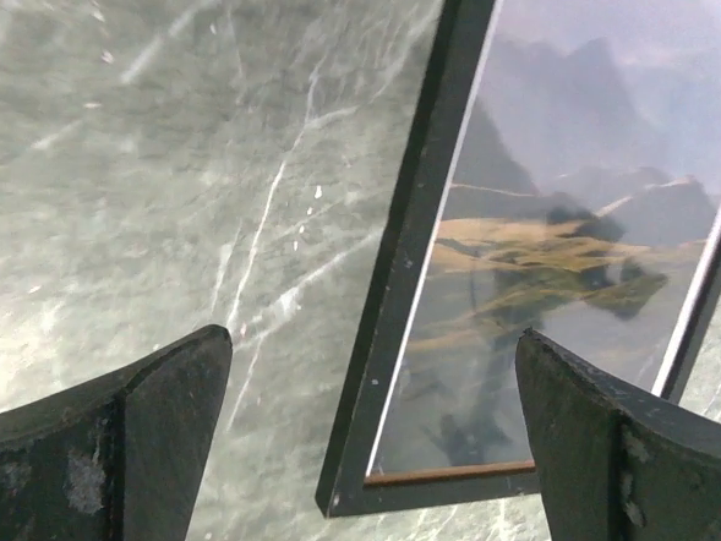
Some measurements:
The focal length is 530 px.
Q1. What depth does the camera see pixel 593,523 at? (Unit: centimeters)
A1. 8.9

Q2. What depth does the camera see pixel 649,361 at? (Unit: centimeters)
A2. 44.2

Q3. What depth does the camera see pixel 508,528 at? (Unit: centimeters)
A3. 43.8

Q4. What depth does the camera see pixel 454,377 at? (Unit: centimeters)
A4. 35.3

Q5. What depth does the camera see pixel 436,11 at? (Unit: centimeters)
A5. 27.9

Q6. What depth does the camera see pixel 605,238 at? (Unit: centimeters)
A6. 37.4

